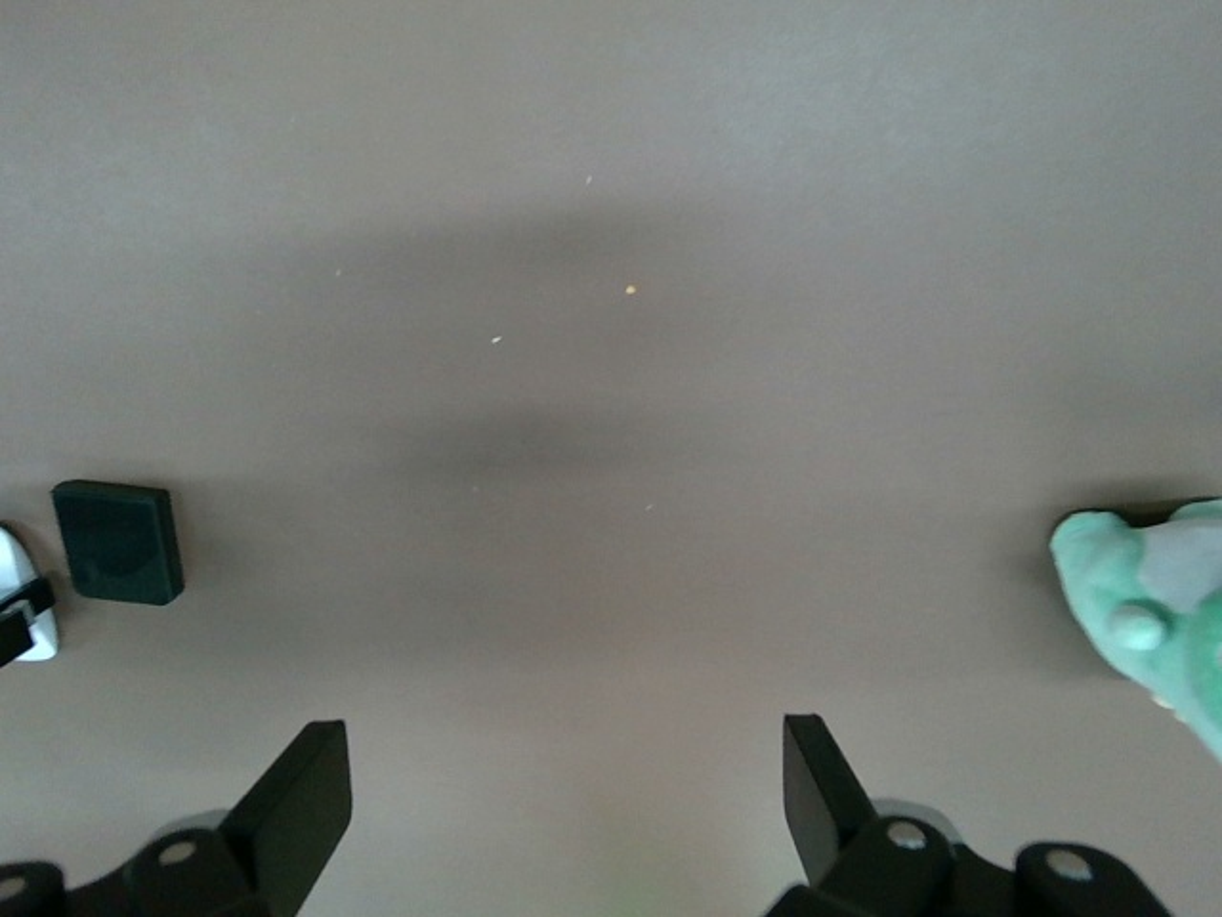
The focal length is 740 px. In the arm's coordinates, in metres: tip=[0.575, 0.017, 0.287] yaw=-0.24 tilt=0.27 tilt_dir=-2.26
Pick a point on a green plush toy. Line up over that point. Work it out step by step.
Green plush toy: at (1142, 587)
Spot straight below the gripper: (651, 389)
Error right in the picture ≈ 0.253 m
Error up in the picture ≈ -0.078 m
Picture right, in the arm's axes = (cos(yaw), sin(yaw)) = (cos(-0.24), sin(-0.24)) = (0.971, -0.238)
Picture up, in the arm's axes = (-sin(yaw), cos(yaw)) = (0.238, 0.971)
Move = error right × picture right + error up × picture up = 0.253 × (0.971, -0.238) + (-0.078) × (0.238, 0.971) = (0.227, -0.136) m
Goal = tip + move = (0.575, 0.017) + (0.227, -0.136) = (0.802, -0.119) m
Length of the move = √(0.227² + (-0.136)²) = 0.265 m
Lined up before moving (within 0.02 m)? 0.265 ≥ 0.02, so no
